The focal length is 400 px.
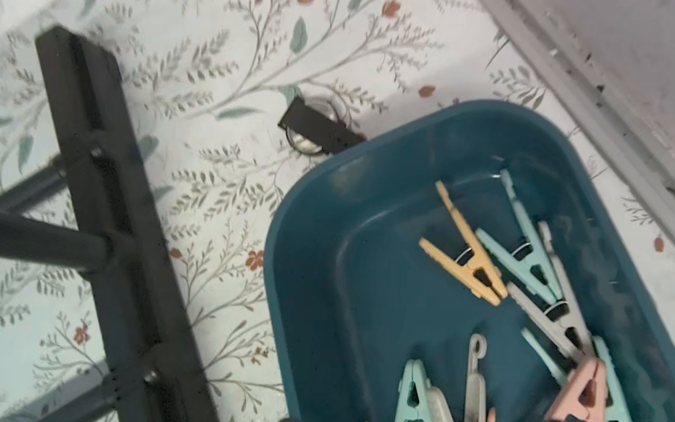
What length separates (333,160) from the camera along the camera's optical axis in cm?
21.3

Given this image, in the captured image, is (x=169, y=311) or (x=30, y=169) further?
(x=30, y=169)

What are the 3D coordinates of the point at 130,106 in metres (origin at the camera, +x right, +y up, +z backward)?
(-0.164, 0.080, -0.370)

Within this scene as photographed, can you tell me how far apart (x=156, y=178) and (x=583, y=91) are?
1.118 ft

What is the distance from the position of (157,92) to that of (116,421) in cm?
23.2

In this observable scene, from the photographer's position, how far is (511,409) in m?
0.20

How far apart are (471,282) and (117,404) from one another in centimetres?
21.4

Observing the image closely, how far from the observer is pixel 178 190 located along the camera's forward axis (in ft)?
1.09

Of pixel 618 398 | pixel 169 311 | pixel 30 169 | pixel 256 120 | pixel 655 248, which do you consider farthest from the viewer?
pixel 30 169

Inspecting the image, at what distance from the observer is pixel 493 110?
18.8 cm

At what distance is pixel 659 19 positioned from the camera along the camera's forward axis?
207 mm

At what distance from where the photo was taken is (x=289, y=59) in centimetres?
32.7

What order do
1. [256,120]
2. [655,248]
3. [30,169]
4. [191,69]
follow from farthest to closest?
1. [30,169]
2. [191,69]
3. [256,120]
4. [655,248]

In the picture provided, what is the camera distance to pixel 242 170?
316 mm

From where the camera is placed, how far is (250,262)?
0.29 metres

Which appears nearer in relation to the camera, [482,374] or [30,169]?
[482,374]

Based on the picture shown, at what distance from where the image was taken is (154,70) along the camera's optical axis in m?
0.37

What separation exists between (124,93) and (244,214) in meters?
0.16

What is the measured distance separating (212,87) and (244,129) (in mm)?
49

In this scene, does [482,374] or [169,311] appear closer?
[482,374]

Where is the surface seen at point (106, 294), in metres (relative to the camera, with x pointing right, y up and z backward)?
(-0.139, -0.049, -0.281)

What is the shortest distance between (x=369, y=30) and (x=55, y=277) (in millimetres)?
297

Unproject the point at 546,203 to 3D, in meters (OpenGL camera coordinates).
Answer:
(0.123, 0.004, -0.214)
